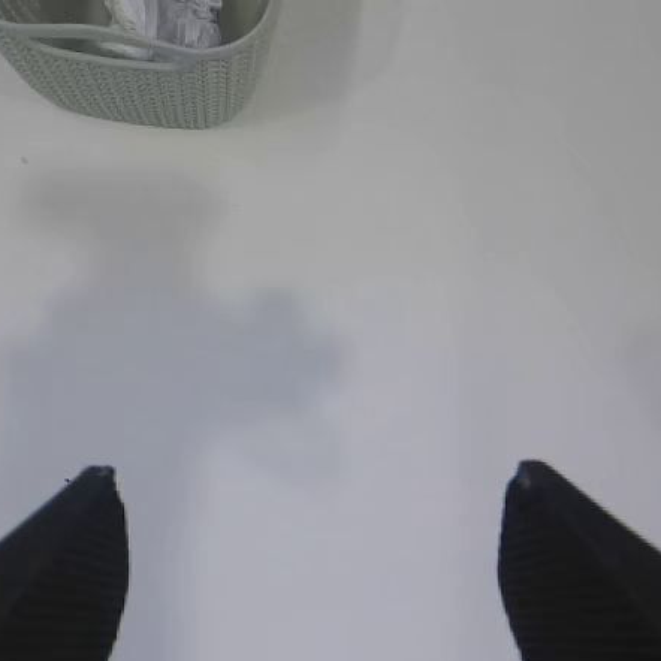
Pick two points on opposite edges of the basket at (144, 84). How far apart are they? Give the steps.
Physical size: about 12.7 cm
Edge pixels: (11, 65), (263, 65)
Apparent size = 263 - 11 = 252 px
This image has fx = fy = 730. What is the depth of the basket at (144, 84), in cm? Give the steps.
Depth = focal length * physical size / apparent size = 730 * 12.7 / 252 = 36.8 cm
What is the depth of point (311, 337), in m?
0.400
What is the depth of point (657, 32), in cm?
47.7
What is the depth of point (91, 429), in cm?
37.6
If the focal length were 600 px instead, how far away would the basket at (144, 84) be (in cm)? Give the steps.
Depth = focal length * physical size / apparent size = 600 * 12.7 / 252 = 30.2 cm
